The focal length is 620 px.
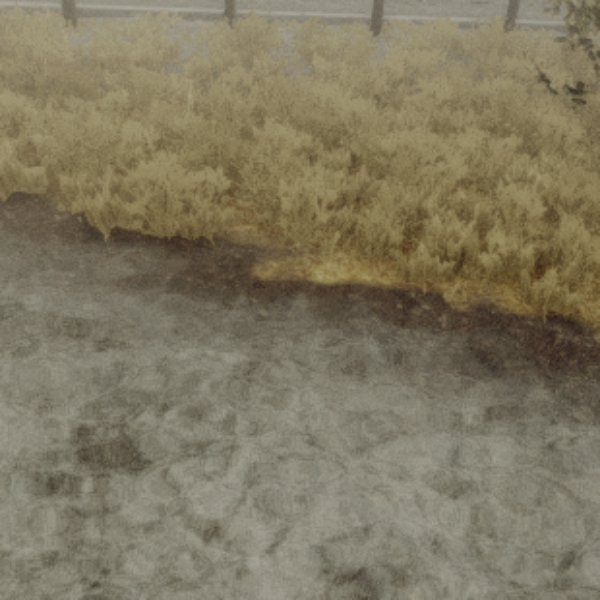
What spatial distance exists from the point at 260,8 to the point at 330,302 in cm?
847

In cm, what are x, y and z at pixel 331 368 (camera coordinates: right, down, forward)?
(22, 46, 420)

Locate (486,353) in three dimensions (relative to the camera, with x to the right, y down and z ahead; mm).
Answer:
(1333, 369, 4378)

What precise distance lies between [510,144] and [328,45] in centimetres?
378

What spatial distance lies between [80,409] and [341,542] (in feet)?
5.78

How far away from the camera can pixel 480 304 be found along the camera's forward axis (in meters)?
4.81

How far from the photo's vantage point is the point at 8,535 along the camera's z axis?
3.20m

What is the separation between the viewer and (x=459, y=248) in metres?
4.99

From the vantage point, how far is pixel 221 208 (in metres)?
5.78

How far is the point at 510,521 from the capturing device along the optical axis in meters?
3.39

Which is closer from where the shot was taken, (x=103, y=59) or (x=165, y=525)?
(x=165, y=525)

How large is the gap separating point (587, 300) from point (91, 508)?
391cm

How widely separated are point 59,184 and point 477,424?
4422mm

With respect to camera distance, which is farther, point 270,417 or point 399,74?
point 399,74

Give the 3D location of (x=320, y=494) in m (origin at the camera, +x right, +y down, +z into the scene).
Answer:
(0.12, 1.06, 3.45)

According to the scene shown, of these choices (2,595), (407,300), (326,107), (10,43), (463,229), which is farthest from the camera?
(10,43)

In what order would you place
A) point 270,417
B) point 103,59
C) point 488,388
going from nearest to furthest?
point 270,417 < point 488,388 < point 103,59

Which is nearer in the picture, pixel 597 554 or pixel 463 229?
pixel 597 554

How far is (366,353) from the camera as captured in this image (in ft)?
14.3

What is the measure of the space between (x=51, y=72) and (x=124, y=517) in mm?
5514

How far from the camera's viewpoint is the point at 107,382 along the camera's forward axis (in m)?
4.02

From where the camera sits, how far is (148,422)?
3.80 m

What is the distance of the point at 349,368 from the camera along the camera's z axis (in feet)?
13.8
